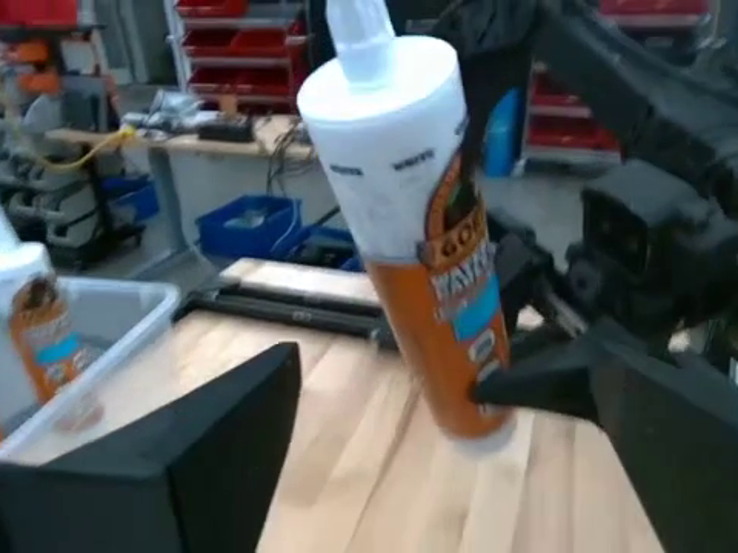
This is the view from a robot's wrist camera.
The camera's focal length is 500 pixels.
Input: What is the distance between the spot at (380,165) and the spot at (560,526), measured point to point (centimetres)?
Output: 40.8 centimeters
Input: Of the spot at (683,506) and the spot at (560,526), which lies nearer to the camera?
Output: The spot at (683,506)
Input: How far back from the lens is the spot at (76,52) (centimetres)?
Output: 274.8 centimeters
